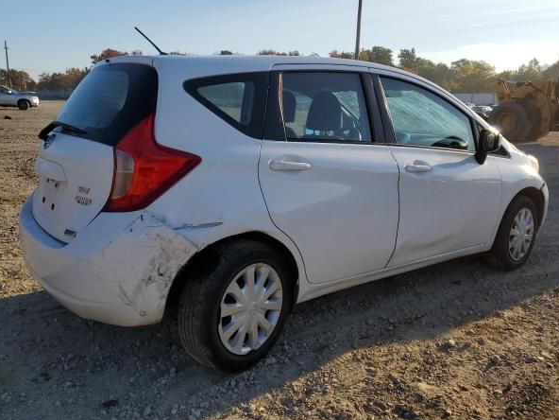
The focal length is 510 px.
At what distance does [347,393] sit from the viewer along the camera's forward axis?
8.89 ft

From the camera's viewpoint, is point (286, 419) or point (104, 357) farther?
point (104, 357)

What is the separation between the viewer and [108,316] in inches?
103

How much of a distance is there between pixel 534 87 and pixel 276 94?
16.9m

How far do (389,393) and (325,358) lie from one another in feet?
1.55

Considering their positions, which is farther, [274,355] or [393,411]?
[274,355]

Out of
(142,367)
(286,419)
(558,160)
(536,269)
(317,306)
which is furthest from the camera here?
(558,160)

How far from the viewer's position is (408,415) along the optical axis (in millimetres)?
2528

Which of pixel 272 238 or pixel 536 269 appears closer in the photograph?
pixel 272 238

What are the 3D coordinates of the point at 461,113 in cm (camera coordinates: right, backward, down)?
(143, -402, -76)

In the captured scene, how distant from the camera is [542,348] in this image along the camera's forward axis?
3.18 metres

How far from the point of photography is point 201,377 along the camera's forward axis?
2.86 metres

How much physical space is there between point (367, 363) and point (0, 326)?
2345 mm

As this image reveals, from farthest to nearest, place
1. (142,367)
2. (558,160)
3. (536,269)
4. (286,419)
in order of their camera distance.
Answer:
(558,160)
(536,269)
(142,367)
(286,419)

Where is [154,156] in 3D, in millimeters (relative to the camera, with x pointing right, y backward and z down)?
(-605, -2480, -258)

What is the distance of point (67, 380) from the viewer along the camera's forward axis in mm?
2808

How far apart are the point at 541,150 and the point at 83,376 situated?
50.5 ft

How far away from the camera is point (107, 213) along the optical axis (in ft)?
8.24

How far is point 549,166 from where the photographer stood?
11568mm

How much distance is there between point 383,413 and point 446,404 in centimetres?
34

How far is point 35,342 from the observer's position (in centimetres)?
317

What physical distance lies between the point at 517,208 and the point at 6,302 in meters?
4.11

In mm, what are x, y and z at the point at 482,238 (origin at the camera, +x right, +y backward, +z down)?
(1652, -4151, 234)
